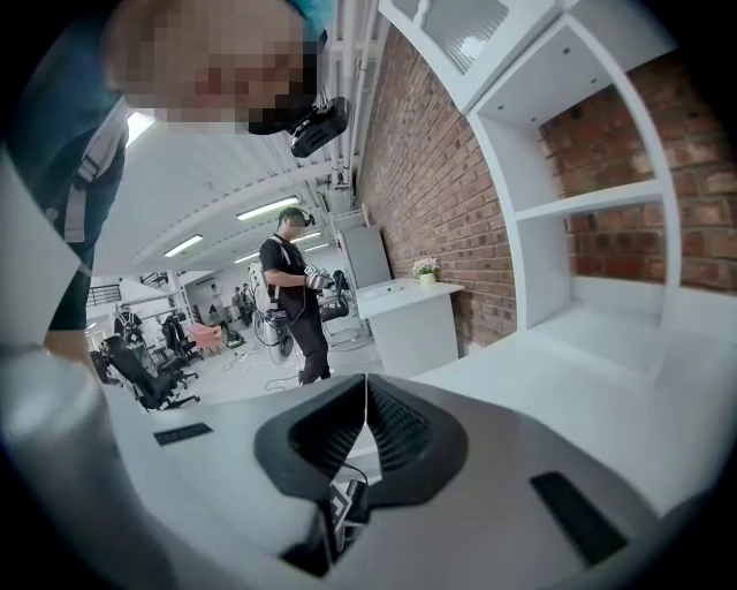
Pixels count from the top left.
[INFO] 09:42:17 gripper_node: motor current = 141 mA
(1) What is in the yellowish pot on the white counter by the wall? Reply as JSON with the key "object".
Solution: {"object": "flowers"}
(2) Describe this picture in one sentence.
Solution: A fisheye view past a gripper's black jaws shows a bright indoor workspace with a brick wall, white furniture, office chairs and people wearing head-mounted gear.
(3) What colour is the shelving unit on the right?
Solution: The shelving unit is white.
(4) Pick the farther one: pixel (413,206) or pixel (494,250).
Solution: Pixel (413,206)
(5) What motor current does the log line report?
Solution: The log line reports a motor current of 141 mA.
